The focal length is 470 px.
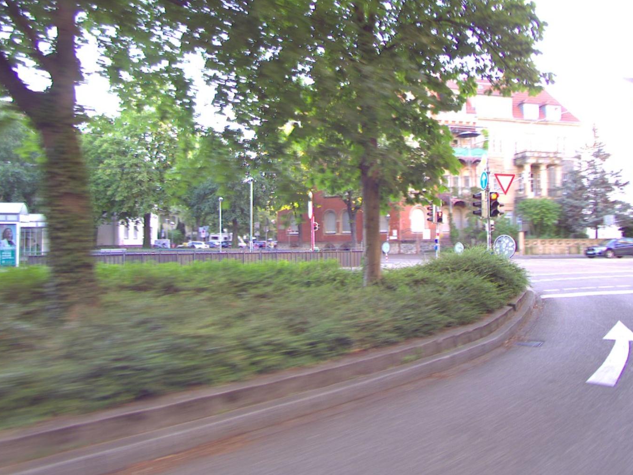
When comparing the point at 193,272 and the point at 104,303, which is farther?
the point at 193,272

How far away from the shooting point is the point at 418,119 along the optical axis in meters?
10.6

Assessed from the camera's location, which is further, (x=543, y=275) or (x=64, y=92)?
(x=543, y=275)

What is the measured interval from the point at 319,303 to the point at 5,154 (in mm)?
44878

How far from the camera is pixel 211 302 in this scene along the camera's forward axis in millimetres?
6973

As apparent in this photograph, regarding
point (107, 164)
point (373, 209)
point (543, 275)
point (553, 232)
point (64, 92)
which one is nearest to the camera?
point (64, 92)

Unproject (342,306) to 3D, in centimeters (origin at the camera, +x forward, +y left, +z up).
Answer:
(685, -36, -95)

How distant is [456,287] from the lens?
855 centimetres

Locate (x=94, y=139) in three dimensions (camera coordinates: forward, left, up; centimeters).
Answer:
(3621, 1802, 763)

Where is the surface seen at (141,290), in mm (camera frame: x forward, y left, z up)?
(7056, 2730, -798)

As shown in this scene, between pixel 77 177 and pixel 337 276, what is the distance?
6.44 meters

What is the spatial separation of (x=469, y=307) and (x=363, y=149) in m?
3.08

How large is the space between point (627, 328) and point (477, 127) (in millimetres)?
43152

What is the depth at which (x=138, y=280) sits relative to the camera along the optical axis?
8083 millimetres

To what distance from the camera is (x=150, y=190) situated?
37.3 metres

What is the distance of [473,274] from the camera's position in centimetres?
1000

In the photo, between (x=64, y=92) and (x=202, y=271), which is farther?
(x=202, y=271)

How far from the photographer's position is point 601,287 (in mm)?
14091

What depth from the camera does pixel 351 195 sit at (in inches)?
1697

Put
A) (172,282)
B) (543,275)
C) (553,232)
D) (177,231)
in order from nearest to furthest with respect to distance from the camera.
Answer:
1. (172,282)
2. (543,275)
3. (553,232)
4. (177,231)

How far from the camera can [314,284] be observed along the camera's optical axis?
9.36 metres

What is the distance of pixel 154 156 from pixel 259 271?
32.7 metres

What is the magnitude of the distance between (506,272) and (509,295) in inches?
30.3
